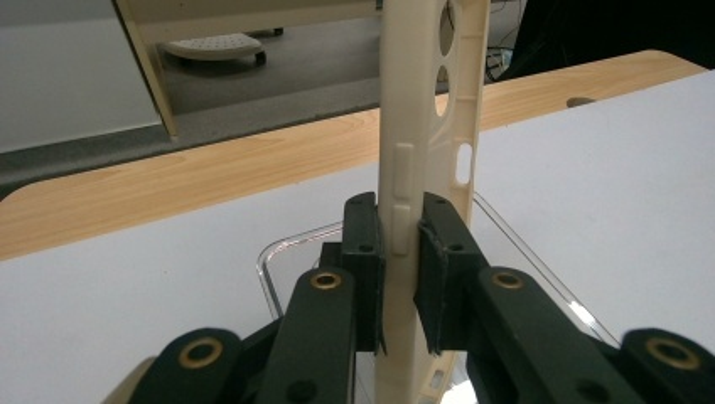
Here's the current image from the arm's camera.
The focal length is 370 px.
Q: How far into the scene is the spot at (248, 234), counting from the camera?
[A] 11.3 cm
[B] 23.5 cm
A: B
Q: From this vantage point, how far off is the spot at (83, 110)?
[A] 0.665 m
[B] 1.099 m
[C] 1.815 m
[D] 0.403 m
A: B
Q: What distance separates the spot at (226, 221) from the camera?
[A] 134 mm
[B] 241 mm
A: B
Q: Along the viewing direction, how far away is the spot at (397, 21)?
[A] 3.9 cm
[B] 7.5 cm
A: B
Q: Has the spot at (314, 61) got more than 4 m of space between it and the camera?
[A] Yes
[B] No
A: B
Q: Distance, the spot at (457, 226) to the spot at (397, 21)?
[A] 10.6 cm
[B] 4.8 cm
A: B
